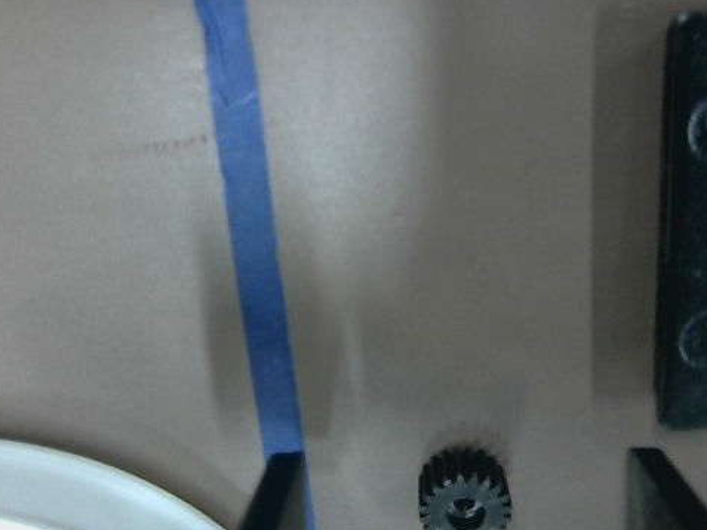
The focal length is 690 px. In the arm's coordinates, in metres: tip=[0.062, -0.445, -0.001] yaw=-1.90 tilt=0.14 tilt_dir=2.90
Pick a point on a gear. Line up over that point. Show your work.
Gear: at (466, 510)
Where the gripper would land: (463, 478)
Error right in the picture ≈ 0.001 m
Error up in the picture ≈ -0.009 m
Picture right, in the arm's axes = (cos(yaw), sin(yaw)) = (cos(-1.90), sin(-1.90)) = (-0.323, -0.946)
Picture up, in the arm's axes = (-sin(yaw), cos(yaw)) = (0.946, -0.323)
Move = error right × picture right + error up × picture up = 0.001 × (-0.323, -0.946) + (-0.009) × (0.946, -0.323) = (-0.009, 0.002) m
New position = tip + move = (0.062, -0.445) + (-0.009, 0.002) = (0.053, -0.443) m
Distance to move = √((-0.009)² + 0.002²) = 0.009 m
Already lined up (within 0.02 m)? 0.009 < 0.02, so yes
